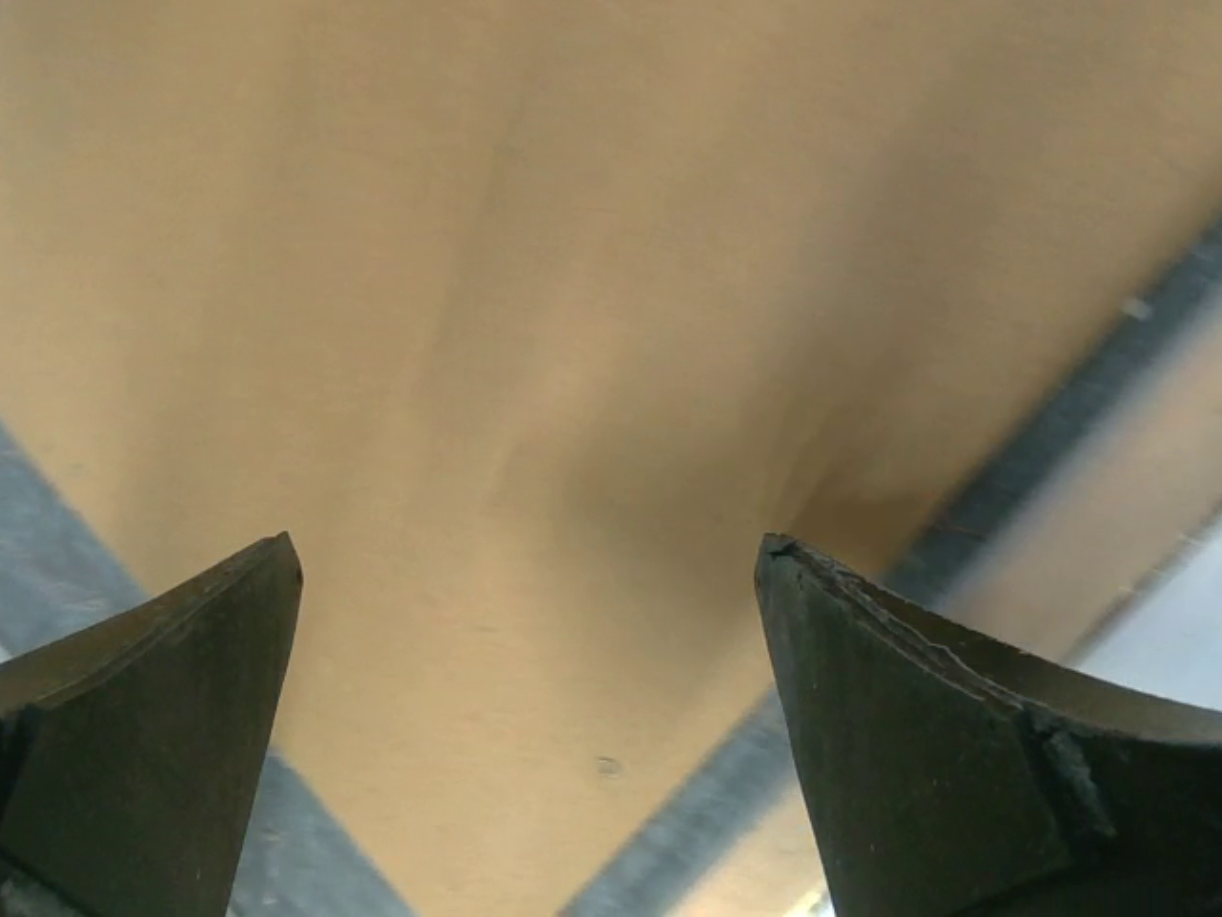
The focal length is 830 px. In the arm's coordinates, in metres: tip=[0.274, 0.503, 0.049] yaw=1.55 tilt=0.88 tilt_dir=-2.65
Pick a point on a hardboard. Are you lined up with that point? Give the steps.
Hardboard: pixel (529, 295)
Spot straight below the gripper: (612, 515)
Gap right in the picture ≈ -0.019 m
Gap up in the picture ≈ 0.048 m
Picture right, in the arm's axes = (cos(yaw), sin(yaw)) = (cos(1.55), sin(1.55)) = (0.021, 1.000)
Picture up, in the arm's axes = (-sin(yaw), cos(yaw)) = (-1.000, 0.021)
Move = gap right · picture right + gap up · picture up = -0.019 · (0.021, 1.000) + 0.048 · (-1.000, 0.021) = (-0.048, -0.018) m
Target = tip + move = (0.274, 0.503) + (-0.048, -0.018) = (0.226, 0.485) m
Length of the move = √((-0.048)² + (-0.018)²) = 0.051 m
Lined up (within 0.02 m)? 0.051 ≥ 0.02, so no
